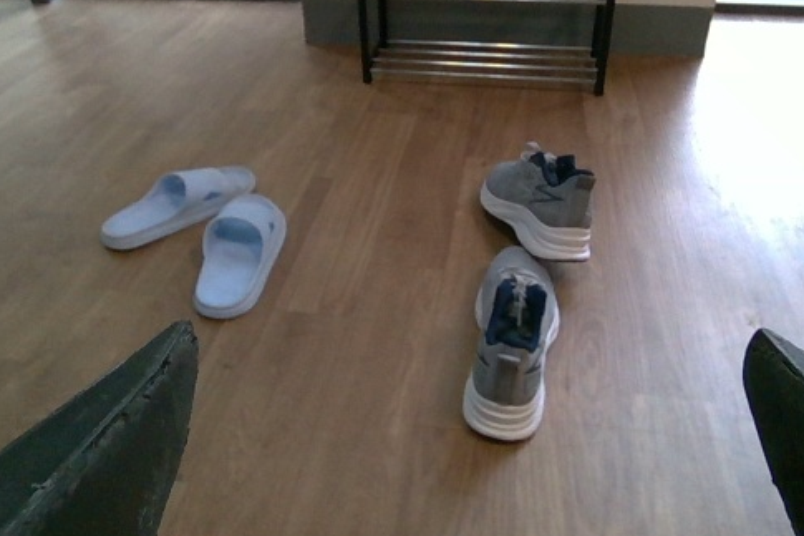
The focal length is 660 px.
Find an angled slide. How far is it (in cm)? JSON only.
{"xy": [183, 198], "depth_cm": 97.3}
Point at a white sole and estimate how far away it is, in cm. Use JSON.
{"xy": [547, 243], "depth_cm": 87.0}
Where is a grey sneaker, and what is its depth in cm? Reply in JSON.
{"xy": [537, 193], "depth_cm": 90.8}
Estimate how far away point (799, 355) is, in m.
0.088
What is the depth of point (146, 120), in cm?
130.1
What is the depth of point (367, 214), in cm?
102.5
